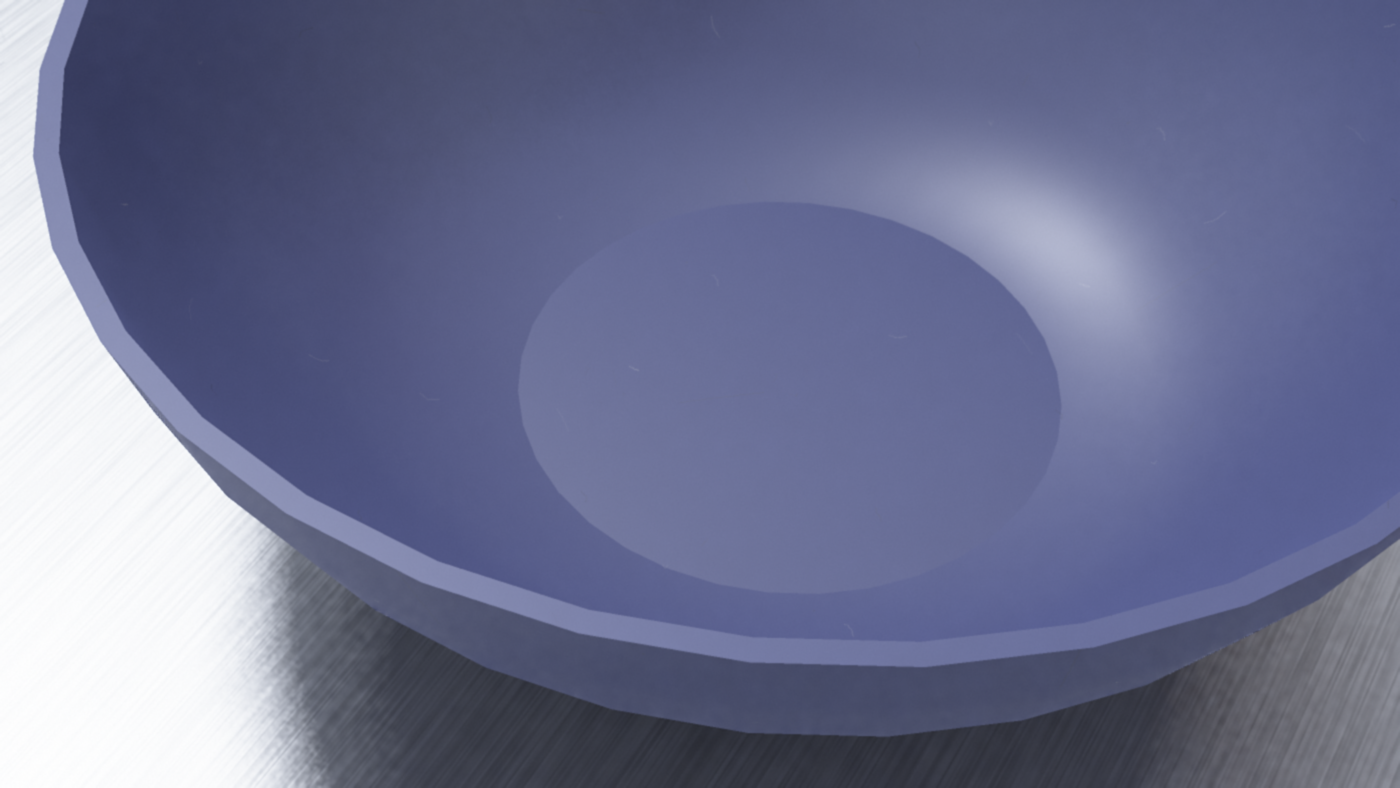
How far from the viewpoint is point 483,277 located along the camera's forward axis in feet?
1.07

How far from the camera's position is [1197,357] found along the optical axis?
31.2cm

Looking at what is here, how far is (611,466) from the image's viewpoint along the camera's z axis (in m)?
0.30

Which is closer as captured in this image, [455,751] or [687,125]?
[455,751]

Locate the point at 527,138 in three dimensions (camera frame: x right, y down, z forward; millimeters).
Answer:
(-27, -40, 341)

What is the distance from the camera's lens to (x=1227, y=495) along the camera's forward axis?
288mm

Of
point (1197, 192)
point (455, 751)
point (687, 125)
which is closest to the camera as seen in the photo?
point (455, 751)

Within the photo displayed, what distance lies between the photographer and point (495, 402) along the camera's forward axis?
312 mm

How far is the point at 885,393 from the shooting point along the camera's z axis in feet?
1.04

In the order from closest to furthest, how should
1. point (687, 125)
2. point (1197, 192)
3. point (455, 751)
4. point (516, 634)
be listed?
1. point (516, 634)
2. point (455, 751)
3. point (1197, 192)
4. point (687, 125)

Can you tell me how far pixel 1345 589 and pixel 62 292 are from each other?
7.62 inches

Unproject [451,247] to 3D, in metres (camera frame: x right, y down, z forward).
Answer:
(-0.037, -0.022, 0.328)

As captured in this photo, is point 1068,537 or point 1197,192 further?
point 1197,192

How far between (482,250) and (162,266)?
2.55 inches

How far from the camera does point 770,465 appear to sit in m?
0.31

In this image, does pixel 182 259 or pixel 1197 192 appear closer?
pixel 182 259

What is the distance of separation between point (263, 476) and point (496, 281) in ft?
0.36

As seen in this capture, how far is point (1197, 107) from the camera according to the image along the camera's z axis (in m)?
0.33

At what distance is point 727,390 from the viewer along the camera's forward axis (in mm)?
316

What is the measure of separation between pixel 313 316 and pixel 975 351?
97mm

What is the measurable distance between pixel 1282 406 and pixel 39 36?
21.9 centimetres

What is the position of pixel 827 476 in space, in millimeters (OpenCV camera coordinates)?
(18, 12, 305)

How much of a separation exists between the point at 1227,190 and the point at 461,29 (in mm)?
119
